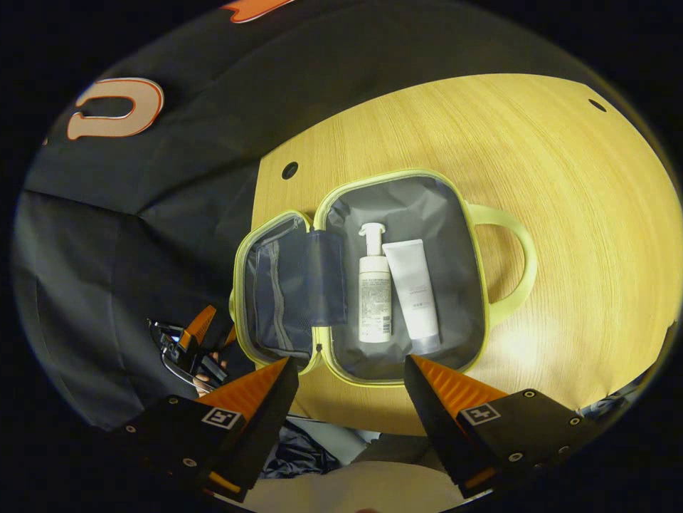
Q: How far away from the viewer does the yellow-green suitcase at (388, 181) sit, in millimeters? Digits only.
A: 303
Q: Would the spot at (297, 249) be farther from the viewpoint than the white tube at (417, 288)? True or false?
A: True.
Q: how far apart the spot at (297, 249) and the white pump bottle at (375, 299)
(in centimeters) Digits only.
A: 18.2
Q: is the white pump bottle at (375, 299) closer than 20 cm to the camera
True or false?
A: False.
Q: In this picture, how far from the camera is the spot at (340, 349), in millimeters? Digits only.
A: 301
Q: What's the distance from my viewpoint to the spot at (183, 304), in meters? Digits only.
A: 0.700
